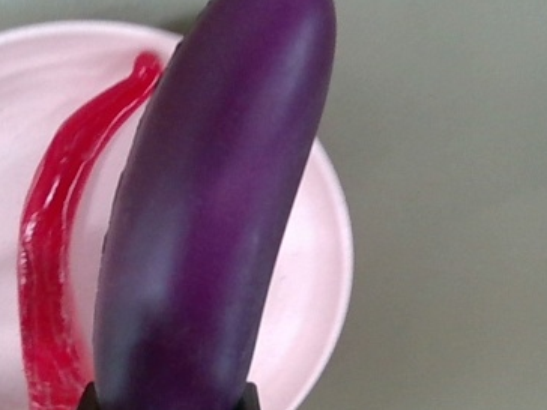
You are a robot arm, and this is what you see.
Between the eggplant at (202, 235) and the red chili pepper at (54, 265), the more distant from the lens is the red chili pepper.
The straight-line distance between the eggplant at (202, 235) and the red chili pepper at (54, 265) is 12.2 cm.
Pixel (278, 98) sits 11.7 cm from the camera.
